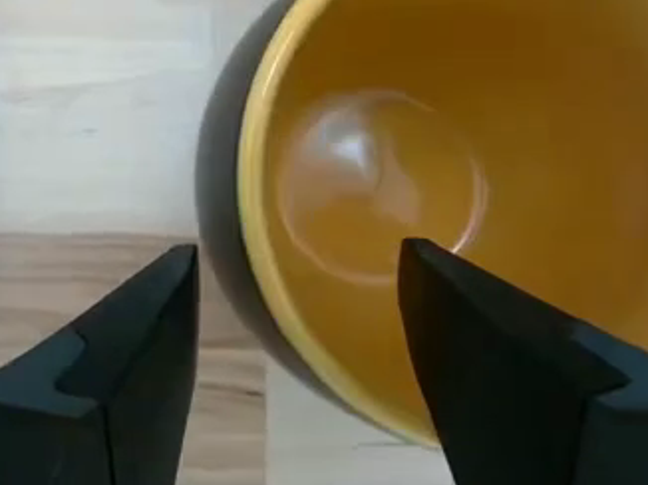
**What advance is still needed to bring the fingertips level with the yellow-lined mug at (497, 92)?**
approximately 5.0 centimeters

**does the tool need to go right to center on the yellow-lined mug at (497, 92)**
yes

